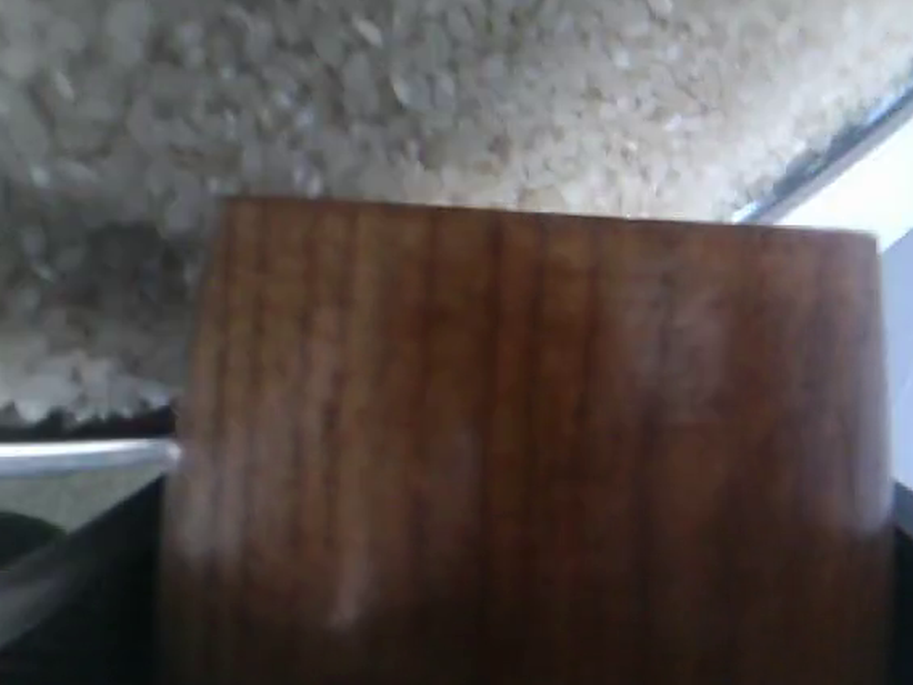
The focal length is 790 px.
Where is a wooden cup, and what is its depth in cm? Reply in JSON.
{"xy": [529, 470], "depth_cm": 6.9}
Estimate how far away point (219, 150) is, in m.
0.106
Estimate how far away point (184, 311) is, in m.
0.114
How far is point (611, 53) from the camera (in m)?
0.121
